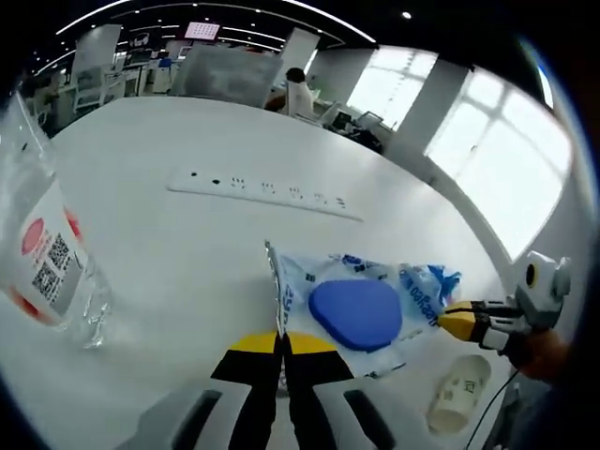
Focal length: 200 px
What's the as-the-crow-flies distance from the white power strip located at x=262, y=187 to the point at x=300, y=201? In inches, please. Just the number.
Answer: 2.6
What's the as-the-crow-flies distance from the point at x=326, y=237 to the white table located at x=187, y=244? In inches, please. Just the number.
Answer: 7.7
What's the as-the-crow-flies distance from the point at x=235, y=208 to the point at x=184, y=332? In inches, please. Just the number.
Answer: 6.7
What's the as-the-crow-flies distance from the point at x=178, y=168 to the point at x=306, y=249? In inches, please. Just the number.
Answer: 9.1
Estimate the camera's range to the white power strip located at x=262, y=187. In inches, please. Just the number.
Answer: 12.3
